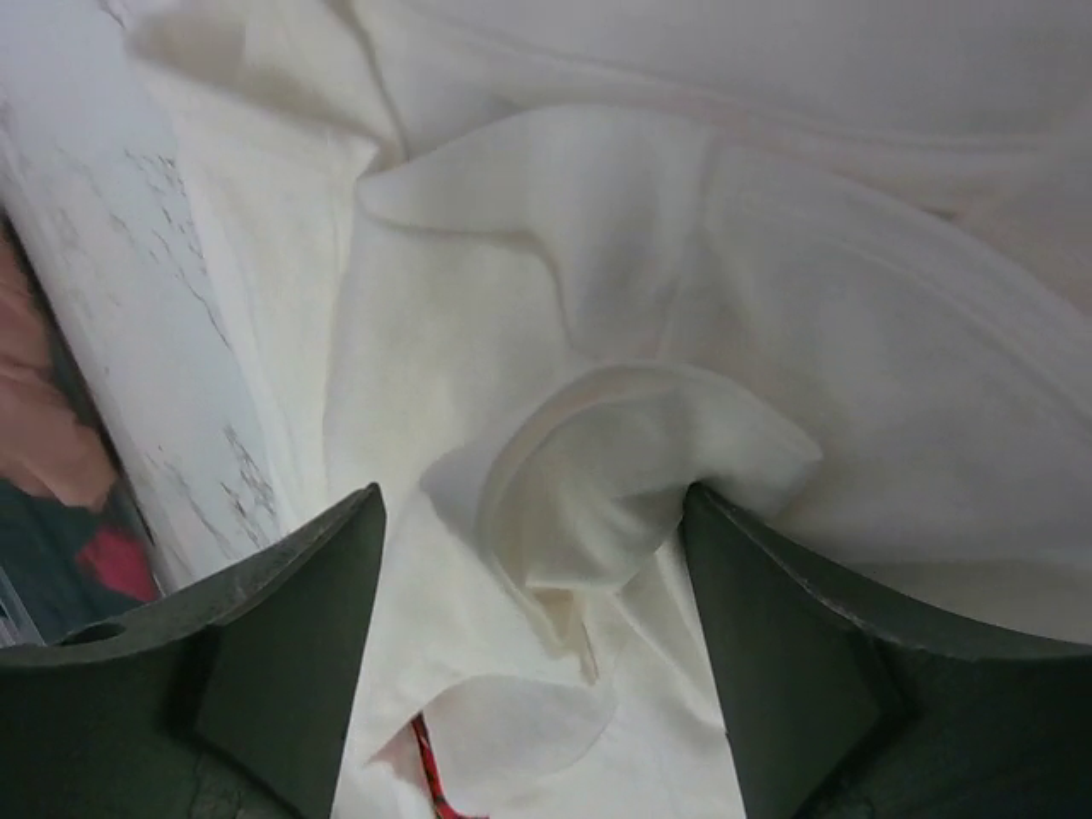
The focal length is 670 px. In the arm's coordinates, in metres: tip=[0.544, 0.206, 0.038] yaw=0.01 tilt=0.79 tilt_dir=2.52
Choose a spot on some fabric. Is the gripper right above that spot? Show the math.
Fabric: at (582, 311)
Where the gripper would land: (534, 503)
Offset right in the picture ≈ -0.001 m
Offset up in the picture ≈ 0.040 m
Picture right, in the arm's axes = (cos(yaw), sin(yaw)) = (cos(0.01), sin(0.01)) = (1.000, 0.010)
Picture up, in the arm's axes = (-sin(yaw), cos(yaw)) = (-0.010, 1.000)
Move = offset right × picture right + offset up × picture up = -0.001 × (1.000, 0.010) + 0.040 × (-0.010, 1.000) = (-0.001, 0.040) m
Goal = tip + move = (0.544, 0.206) + (-0.001, 0.040) = (0.543, 0.246) m
Distance to move = √((-0.001)² + 0.040²) = 0.040 m
Lined up (within 0.02 m)? 0.040 ≥ 0.02, so no
